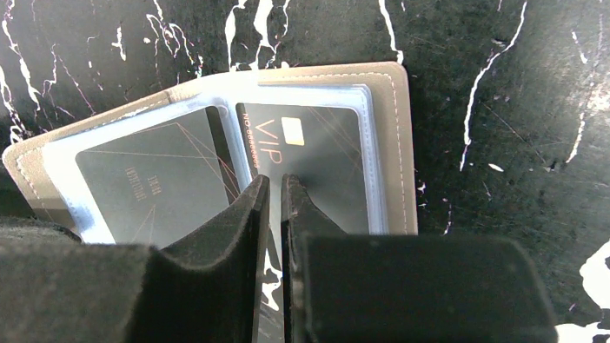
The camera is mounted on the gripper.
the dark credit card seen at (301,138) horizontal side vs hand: right
